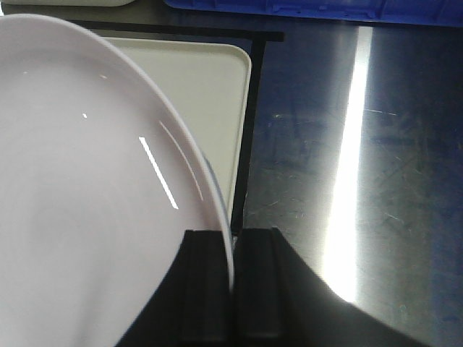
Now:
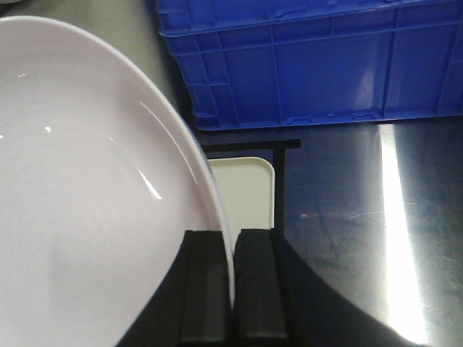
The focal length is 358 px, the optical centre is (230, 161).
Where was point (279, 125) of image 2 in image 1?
[263, 13]
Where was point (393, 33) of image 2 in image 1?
out of view
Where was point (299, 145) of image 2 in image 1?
[281, 39]
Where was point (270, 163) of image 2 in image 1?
[248, 55]
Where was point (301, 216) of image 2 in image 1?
[274, 116]
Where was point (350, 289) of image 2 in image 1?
[315, 193]
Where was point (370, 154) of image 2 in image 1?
[357, 58]
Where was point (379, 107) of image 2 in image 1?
[377, 5]
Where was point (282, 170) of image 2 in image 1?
[259, 65]
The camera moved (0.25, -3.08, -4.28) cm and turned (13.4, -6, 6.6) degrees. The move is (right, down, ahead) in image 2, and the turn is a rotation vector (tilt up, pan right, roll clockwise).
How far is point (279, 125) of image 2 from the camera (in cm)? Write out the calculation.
Match in image 1: (263, 13)
Lens distortion: small
Corrected for the turn = (263, 13) rotated by (-13.4, 6, -6.6) degrees = (286, 98)
Parallax in y = 98 - 125 = -27 px
Pixels from centre = 98 - 161 = -63 px
Depth = (focal length * move down - pixels from centre * move ahead) / parallax = (358 * (-3.08) - (-63) * (-4.28)) / (-27) = (-1102.64 - 269.64) / (-27) = -1372.28 / (-27) = 50.8 cm
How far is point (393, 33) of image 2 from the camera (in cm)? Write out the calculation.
Match in image 1: out of view, so can't triangulate
Depth ~ 40.1 cm
